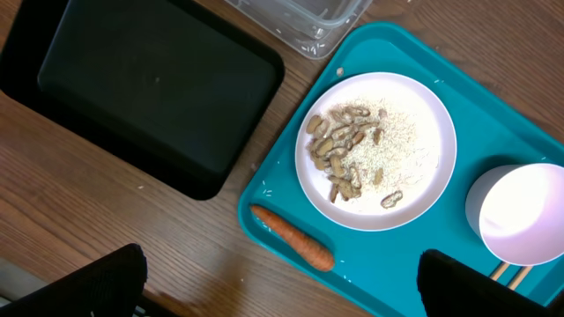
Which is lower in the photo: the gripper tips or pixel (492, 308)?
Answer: Pixel (492, 308) is lower in the photo.
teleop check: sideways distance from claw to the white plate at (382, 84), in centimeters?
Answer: Probably 11.5 cm to the right.
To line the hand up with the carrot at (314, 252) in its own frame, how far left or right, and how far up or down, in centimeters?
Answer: Move the gripper 3.8 cm to the right and 18.3 cm down.
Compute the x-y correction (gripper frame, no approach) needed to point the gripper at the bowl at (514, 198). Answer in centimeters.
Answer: To center the bowl at (514, 198) on the tool axis, the gripper moves 28.5 cm to the right and 12.5 cm down.
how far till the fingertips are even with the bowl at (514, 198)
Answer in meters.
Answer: 0.223 m.
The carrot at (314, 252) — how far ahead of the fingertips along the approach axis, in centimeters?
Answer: Still 19.3 cm.
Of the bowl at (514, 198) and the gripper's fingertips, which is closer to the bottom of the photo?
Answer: The gripper's fingertips are closer to the bottom edge than the bowl at (514, 198).
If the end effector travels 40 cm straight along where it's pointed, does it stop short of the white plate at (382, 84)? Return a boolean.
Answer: false
